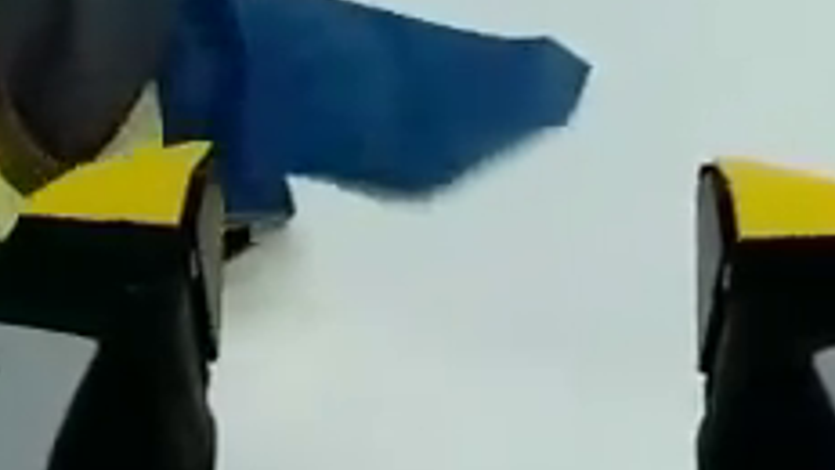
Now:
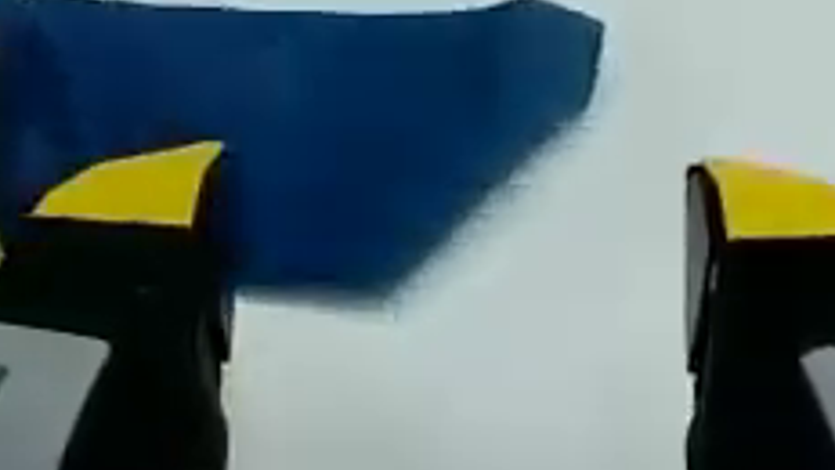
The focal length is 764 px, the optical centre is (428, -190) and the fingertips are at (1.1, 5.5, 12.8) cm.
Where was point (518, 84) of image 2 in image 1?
[526, 92]
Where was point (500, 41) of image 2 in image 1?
[520, 61]
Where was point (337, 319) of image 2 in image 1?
[379, 211]
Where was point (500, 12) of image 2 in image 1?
[525, 43]
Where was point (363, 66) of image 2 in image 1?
[426, 56]
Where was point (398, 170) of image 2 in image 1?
[437, 124]
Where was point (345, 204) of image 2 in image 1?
[398, 137]
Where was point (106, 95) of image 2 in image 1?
[257, 41]
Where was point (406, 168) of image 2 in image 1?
[443, 123]
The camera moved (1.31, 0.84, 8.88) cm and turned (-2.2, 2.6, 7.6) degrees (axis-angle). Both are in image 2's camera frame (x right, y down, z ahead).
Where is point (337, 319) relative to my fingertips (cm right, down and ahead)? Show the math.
In image 1: (379, 211)
Lens distortion: too large to triangulate
Estimated depth ≈ 17.6 cm
Right of the camera ≈ -2.5 cm
Down from the camera ≈ 14.1 cm
From the fingertips = (right, down, depth) - fingertips = (-2.5, 14.1, 17.6) - (1.1, 5.5, 12.8) = (-3.6, 8.6, 4.8) cm
Would the fingertips close on that exact spot? no
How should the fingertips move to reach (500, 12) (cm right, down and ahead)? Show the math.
In image 1: (525, 43)
Lens distortion: too large to triangulate
Estimated depth ≈ 27.2 cm
Right of the camera ≈ 2.6 cm
Down from the camera ≈ 7.4 cm
From the fingertips = (right, down, depth) - fingertips = (2.6, 7.4, 27.2) - (1.1, 5.5, 12.8) = (1.5, 1.9, 14.4) cm
Would the fingertips close on that exact spot? no
